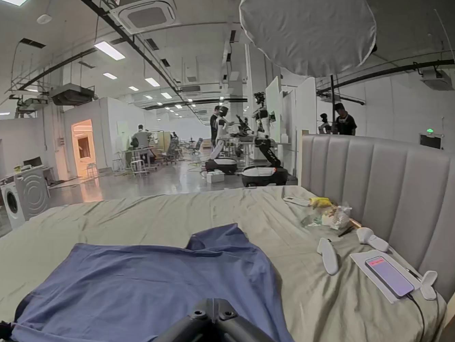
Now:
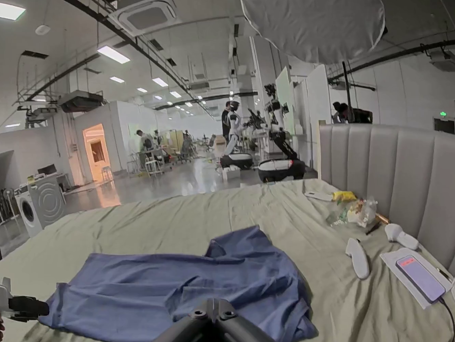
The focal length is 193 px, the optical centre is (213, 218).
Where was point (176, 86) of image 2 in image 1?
[167, 87]
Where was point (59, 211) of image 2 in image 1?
[43, 204]
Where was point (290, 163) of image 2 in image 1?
[273, 170]
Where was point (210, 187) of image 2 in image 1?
[193, 190]
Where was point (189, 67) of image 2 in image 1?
[182, 69]
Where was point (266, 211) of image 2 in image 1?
[245, 212]
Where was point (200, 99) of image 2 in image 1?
[190, 102]
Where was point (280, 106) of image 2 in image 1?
[267, 115]
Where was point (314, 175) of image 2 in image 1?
[295, 183]
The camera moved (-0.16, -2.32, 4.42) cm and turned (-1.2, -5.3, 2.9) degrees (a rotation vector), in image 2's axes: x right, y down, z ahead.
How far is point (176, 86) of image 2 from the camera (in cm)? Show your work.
Match in image 1: (167, 87)
Lens distortion: too large to triangulate
Depth by eye ≈ 659.8 cm
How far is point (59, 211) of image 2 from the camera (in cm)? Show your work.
Match in image 1: (43, 204)
Lens distortion: too large to triangulate
Depth by eye ≈ 233.3 cm
